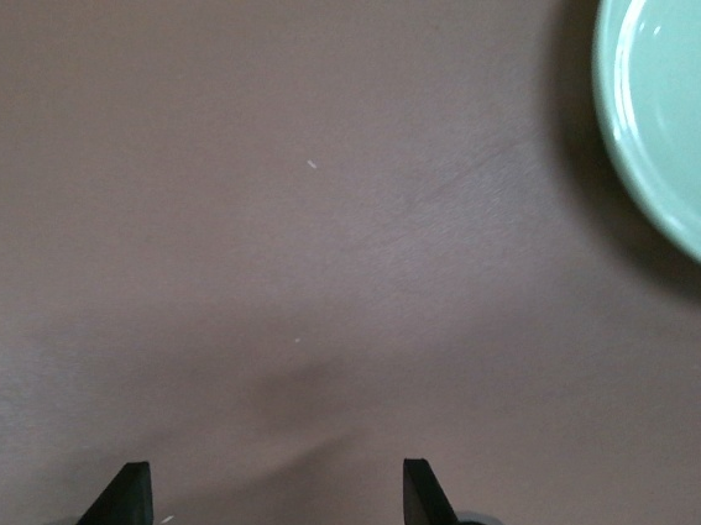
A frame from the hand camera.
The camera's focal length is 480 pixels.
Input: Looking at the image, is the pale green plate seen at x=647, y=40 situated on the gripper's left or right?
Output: Looks like right.
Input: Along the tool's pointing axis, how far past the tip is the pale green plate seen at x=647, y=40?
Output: 5 cm forward.
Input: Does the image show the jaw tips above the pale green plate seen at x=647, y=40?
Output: No.
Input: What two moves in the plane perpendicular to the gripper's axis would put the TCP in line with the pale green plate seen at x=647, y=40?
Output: It's 15 cm right and 16 cm up in the gripper's frame.
